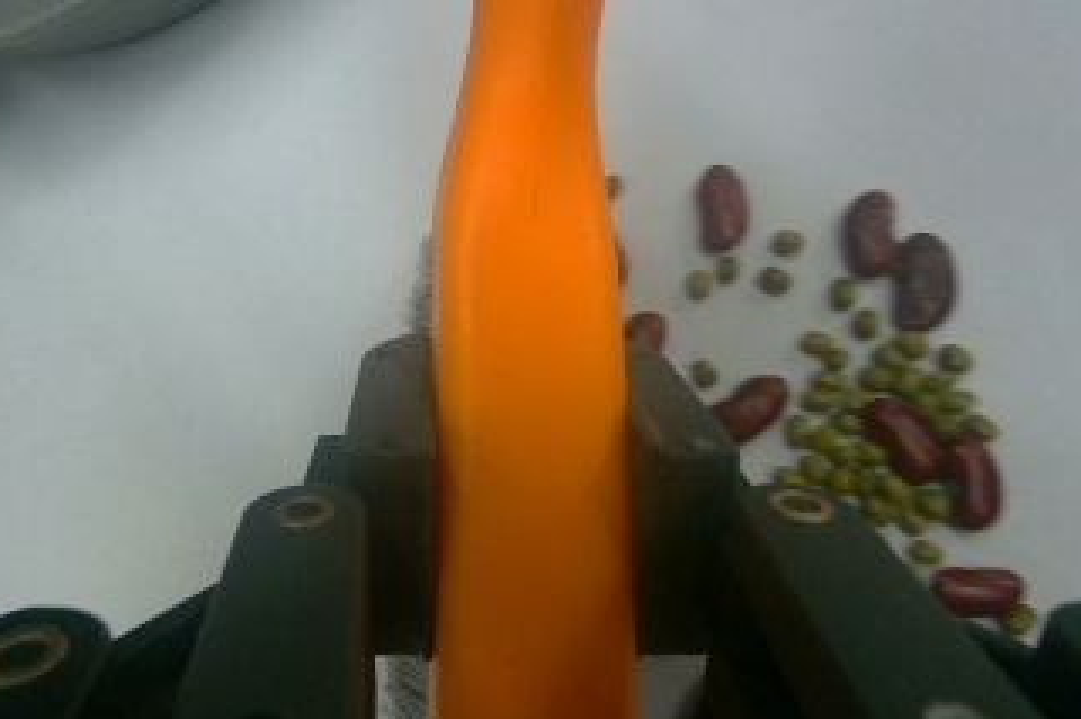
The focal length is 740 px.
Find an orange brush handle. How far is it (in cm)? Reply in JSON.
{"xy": [532, 683], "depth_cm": 7.9}
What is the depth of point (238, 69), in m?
0.179
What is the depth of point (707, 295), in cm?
13.8
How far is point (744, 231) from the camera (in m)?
0.138
